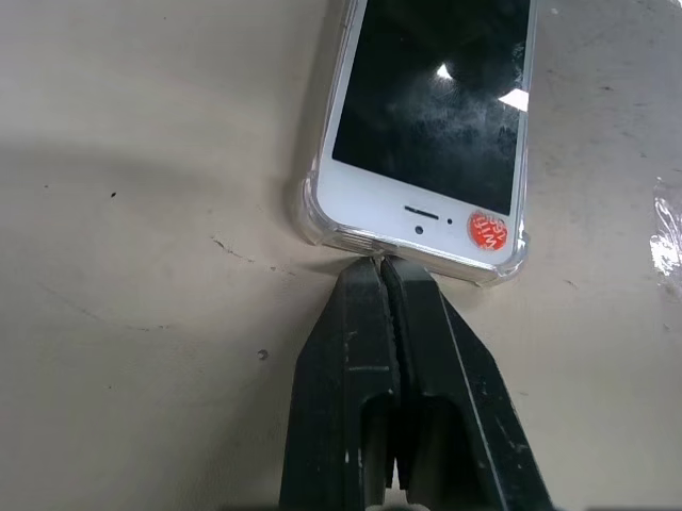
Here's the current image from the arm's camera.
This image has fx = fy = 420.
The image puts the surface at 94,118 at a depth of 9.5 centimetres.
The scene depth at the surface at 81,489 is 7.6 centimetres.
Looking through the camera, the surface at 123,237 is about 9.0 centimetres away.
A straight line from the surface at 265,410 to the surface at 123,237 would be 4.8 centimetres long.
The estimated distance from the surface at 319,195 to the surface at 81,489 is 7.3 centimetres.
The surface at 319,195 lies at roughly 9.3 centimetres from the camera.
